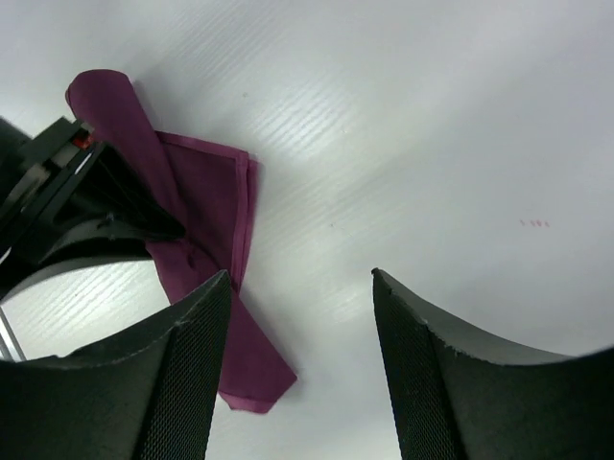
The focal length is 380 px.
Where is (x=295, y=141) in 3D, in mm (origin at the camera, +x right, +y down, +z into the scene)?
(-7, -60, 253)

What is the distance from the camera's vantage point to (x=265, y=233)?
0.26 meters

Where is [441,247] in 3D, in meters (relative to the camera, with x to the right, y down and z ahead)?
(0.083, 0.010, 0.228)

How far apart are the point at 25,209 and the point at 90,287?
18.1cm

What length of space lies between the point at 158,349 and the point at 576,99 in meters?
0.24

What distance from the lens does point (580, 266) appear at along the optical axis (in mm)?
206

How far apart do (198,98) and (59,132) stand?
108 mm

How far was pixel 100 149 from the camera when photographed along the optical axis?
8.52 inches

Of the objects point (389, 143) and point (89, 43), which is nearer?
point (389, 143)

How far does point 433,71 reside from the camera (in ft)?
0.73

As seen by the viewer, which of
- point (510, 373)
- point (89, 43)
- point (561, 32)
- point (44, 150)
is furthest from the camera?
point (89, 43)

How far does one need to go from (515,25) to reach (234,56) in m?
0.18

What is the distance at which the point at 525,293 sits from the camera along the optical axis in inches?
8.48

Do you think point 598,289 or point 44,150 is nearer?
point 44,150

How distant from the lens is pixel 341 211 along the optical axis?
0.806ft

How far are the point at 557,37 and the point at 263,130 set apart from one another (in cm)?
18.0

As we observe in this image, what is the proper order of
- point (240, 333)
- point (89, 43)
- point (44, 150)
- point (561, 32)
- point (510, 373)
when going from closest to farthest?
point (510, 373) → point (44, 150) → point (561, 32) → point (240, 333) → point (89, 43)

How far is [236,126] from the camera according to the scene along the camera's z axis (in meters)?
0.27

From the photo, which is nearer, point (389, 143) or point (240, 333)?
point (389, 143)

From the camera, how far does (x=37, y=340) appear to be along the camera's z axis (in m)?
0.34

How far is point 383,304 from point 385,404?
148 millimetres

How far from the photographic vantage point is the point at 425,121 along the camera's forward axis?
22.6cm

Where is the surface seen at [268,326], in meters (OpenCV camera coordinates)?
(-0.026, 0.068, 0.268)
